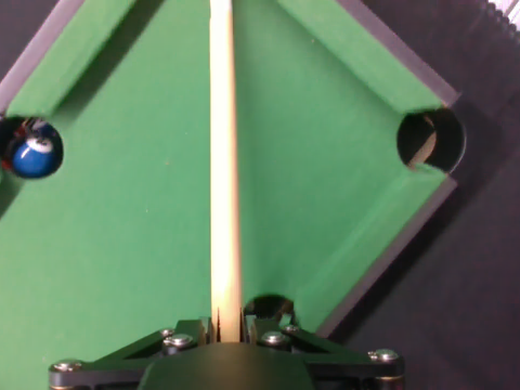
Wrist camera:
> Determine the physical width of the blue ball at x=34, y=161.
2.3 cm
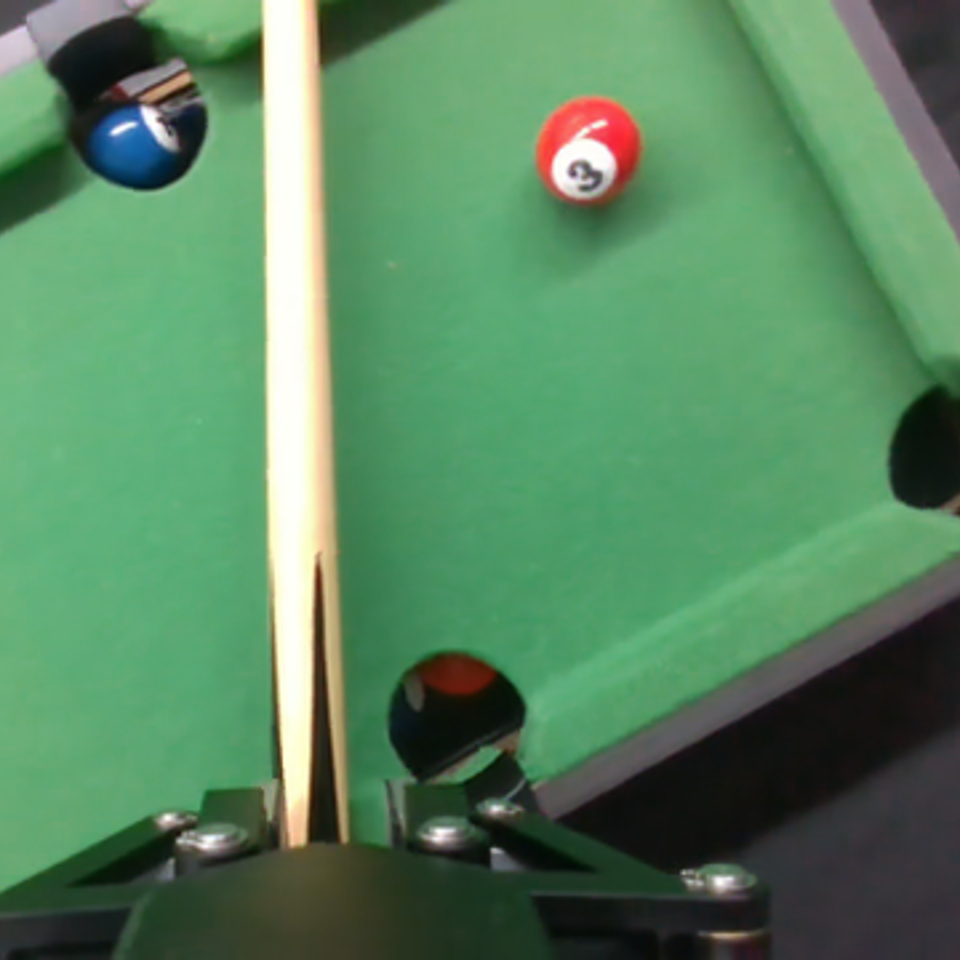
> Determine the physical width of the pool ball at x=593, y=137.
2.5 cm
